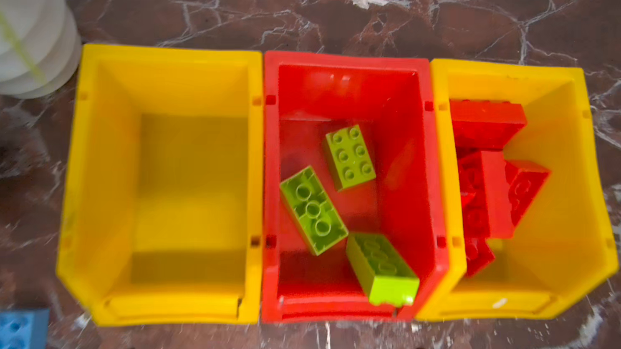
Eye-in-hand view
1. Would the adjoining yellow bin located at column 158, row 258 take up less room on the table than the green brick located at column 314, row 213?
No
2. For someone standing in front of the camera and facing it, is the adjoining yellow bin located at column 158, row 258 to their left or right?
Right
